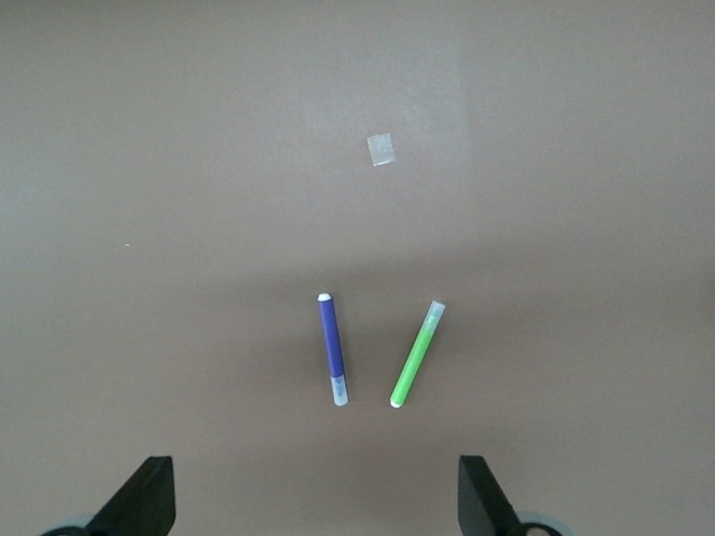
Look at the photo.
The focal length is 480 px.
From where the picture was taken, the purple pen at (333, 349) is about 21.6 inches away.
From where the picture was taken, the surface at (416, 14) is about 19.4 inches away.
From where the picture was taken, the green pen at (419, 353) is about 21.4 inches away.
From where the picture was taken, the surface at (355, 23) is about 19.6 inches away.
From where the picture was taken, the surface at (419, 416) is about 22.3 inches away.
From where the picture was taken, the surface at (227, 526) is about 23.7 inches away.
